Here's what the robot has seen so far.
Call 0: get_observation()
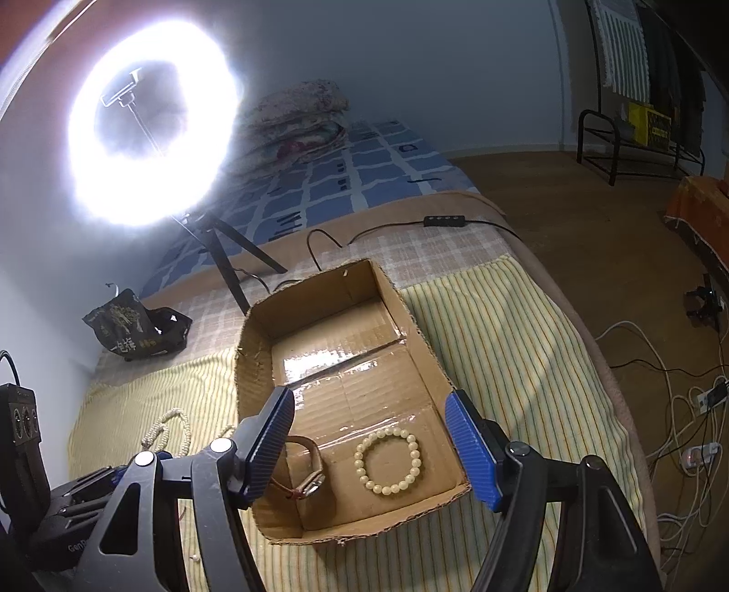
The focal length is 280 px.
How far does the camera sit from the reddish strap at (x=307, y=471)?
0.230 m
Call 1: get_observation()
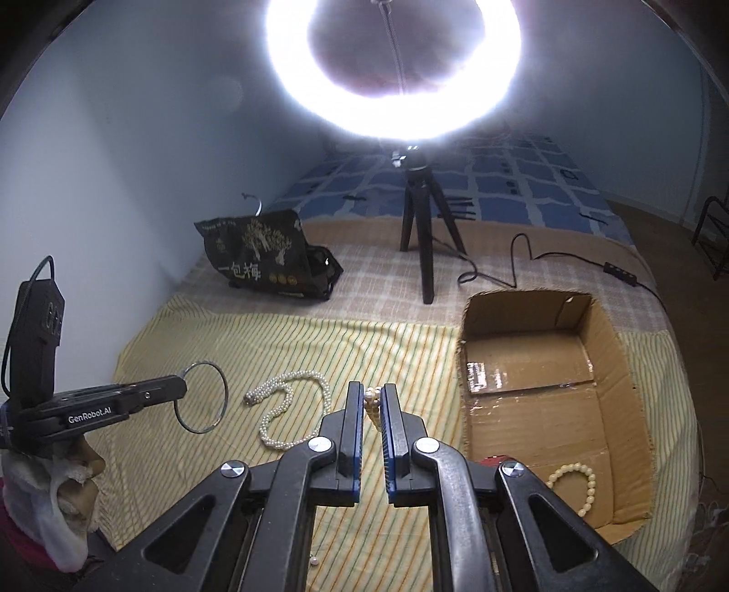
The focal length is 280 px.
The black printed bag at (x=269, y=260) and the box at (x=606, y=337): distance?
0.448 m
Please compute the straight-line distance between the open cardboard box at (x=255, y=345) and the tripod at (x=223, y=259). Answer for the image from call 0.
0.154 m
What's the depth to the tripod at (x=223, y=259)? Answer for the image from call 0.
0.367 m
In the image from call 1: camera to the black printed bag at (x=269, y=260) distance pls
0.391 m
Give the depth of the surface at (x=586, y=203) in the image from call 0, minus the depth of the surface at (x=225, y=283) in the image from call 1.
0.420 m
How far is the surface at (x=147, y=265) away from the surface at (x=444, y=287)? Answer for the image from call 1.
0.588 m
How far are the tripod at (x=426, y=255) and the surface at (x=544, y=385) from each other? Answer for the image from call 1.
0.216 m
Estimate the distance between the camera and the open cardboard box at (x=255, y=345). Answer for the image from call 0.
0.309 m
